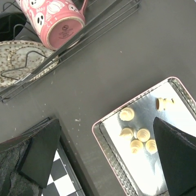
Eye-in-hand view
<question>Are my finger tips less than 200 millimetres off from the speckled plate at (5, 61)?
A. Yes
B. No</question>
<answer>B</answer>
